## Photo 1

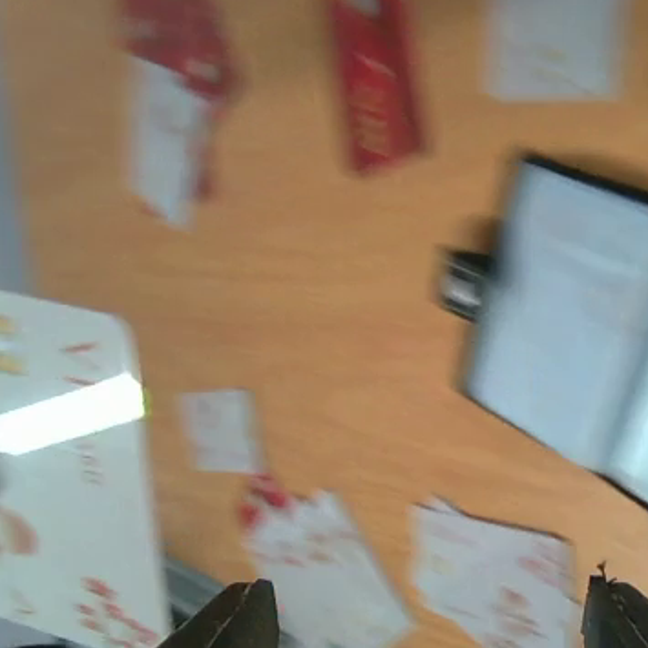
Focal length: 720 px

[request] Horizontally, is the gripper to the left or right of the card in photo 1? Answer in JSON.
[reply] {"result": "left"}
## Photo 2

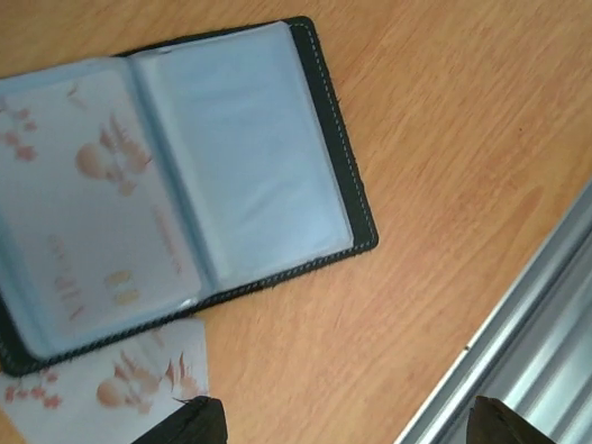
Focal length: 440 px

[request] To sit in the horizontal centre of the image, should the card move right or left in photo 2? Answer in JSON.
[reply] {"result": "right"}
